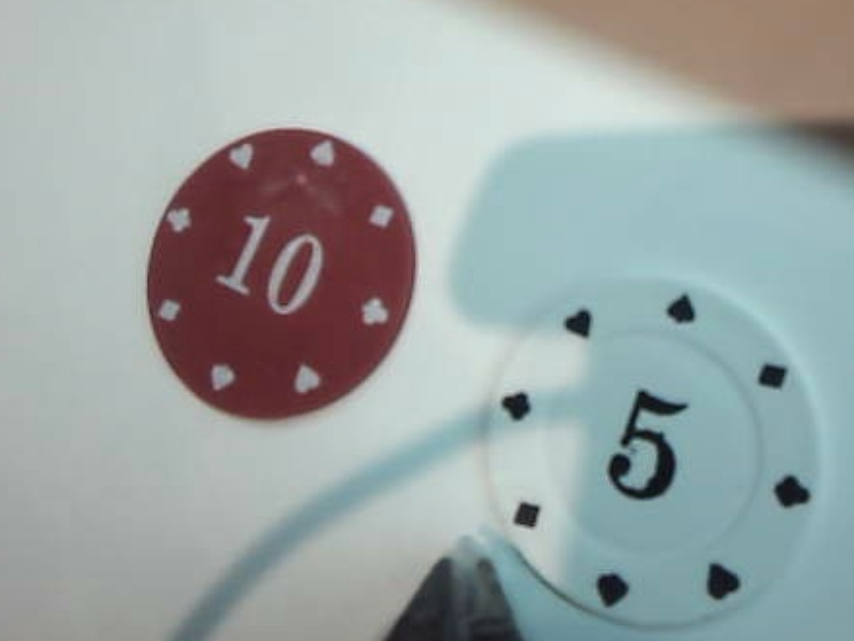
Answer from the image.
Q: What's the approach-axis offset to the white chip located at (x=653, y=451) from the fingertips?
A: about 0.5 inches
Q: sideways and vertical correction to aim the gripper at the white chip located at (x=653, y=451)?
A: 0.8 inches to the right, 0.2 inches up
